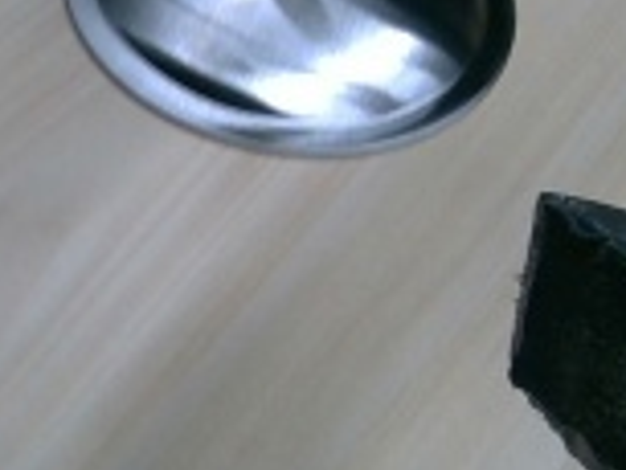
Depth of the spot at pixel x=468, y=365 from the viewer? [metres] 0.239 m
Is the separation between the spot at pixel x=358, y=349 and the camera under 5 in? No
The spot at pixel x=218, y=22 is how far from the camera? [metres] 0.278 m
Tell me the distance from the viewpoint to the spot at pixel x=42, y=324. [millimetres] 218 mm
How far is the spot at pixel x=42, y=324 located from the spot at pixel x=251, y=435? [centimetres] 5.8 cm
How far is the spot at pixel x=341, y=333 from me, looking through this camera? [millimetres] 236 mm
